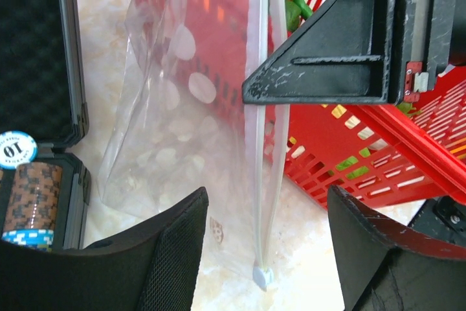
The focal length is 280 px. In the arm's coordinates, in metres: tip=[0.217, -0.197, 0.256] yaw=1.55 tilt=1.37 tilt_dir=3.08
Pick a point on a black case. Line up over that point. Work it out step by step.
Black case: at (37, 77)
Where the gripper would land: (252, 216)
Error right in the picture ≈ -0.227 m
Error up in the picture ≈ 0.163 m
Picture right, in the arm's axes = (cos(yaw), sin(yaw)) = (cos(1.55), sin(1.55)) = (0.021, 1.000)
Picture up, in the arm's axes = (-sin(yaw), cos(yaw)) = (-1.000, 0.021)
Move = error right × picture right + error up × picture up = -0.227 × (0.021, 1.000) + 0.163 × (-1.000, 0.021) = (-0.168, -0.224) m
Target = tip + move = (0.217, -0.197) + (-0.168, -0.224) = (0.049, -0.421) m
Length of the move = √((-0.168)² + (-0.224)²) = 0.280 m
Lined up already (within 0.02 m)? 0.280 ≥ 0.02, so no
